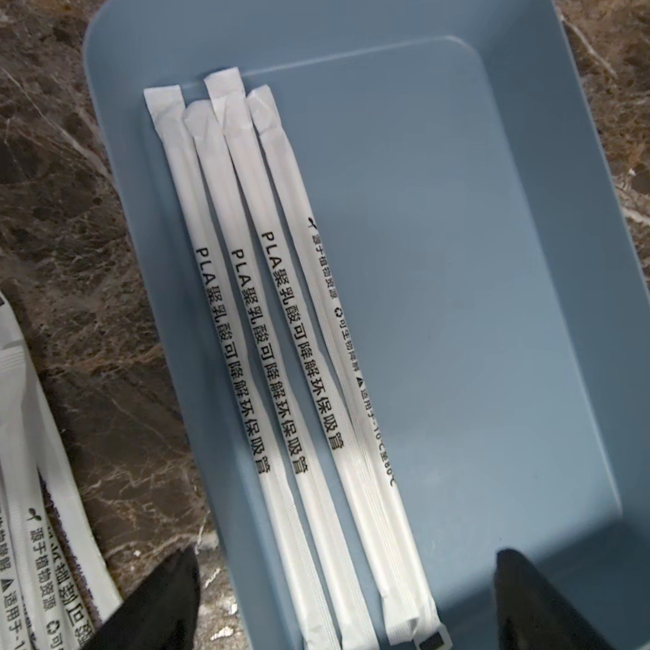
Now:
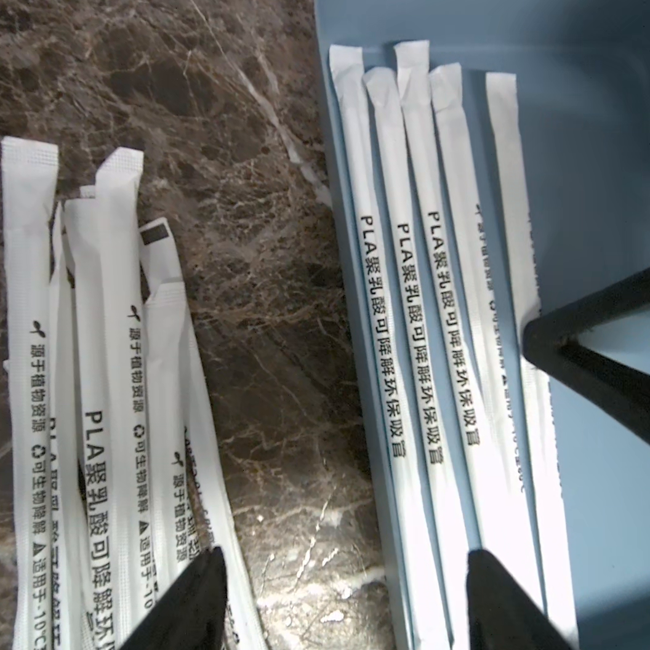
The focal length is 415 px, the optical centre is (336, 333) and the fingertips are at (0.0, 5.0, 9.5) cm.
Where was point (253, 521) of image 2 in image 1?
[131, 557]
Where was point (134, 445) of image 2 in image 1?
out of view
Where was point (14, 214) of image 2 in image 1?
out of view
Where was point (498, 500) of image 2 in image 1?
[371, 496]
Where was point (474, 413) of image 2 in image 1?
[334, 418]
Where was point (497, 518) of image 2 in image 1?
[373, 513]
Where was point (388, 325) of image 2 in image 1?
[237, 349]
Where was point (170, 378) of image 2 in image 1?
[17, 439]
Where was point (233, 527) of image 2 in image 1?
[106, 567]
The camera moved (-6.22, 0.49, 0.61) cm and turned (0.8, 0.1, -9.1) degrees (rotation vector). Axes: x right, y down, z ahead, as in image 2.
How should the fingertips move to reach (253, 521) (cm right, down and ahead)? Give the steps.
In image 1: (131, 557)
Lens distortion: small
With the camera's turn undone = (131, 557) rotated by (-0.8, -0.1, 9.1) degrees = (95, 529)
Parallax in x = 95 - 253 = -158 px
Pixels from centre = 95 - 336 = -241 px
Depth = (focal length * move right - pixels from centre * move ahead) / parallax = (415 * (-6.22) - (-241) * 0.61) / (-158) = (-2581.3 - (-147.01)) / (-158) = -2434.29 / (-158) = 15.4 cm
Right of the camera ~ -3.0 cm
Down from the camera ~ 6.5 cm
From the fingertips = (right, down, depth) - fingertips = (-3.0, 6.5, 15.4) - (0.0, 5.0, 9.5) = (-3.0, 1.5, 5.9) cm
Between the fingers? no
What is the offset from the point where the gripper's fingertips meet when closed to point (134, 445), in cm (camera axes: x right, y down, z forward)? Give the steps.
In image 1: out of view, so can't triangulate
Depth ~ 13.6 cm
Right of the camera ~ -6.6 cm
Down from the camera ~ 3.4 cm
From the fingertips = (right, down, depth) - fingertips = (-6.6, 3.4, 13.6) - (0.0, 5.0, 9.5) = (-6.6, -1.6, 4.1) cm
Between the fingers? no
